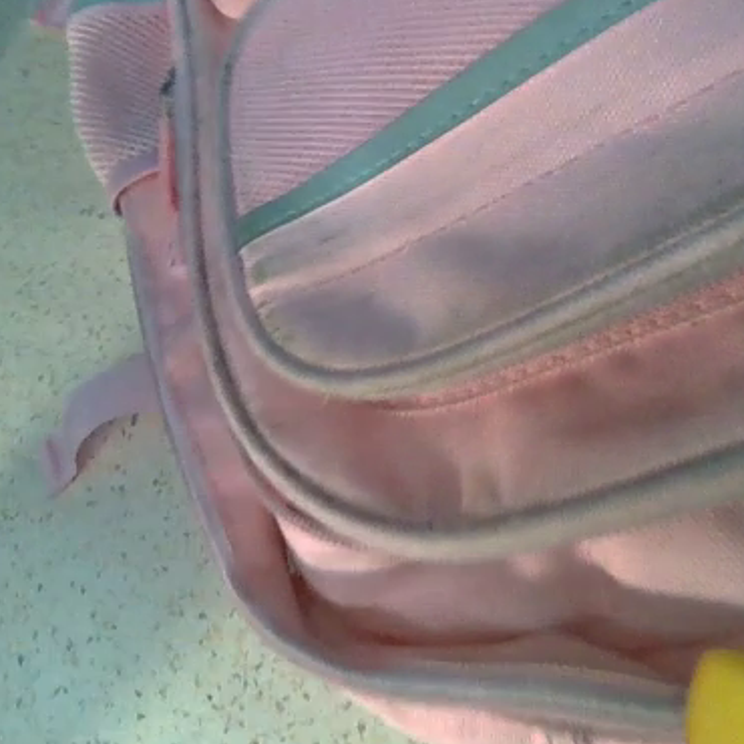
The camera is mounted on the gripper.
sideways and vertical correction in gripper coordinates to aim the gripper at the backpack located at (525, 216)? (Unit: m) right 0.042 m, up 0.039 m
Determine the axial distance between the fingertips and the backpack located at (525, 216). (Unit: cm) about 7.8 cm
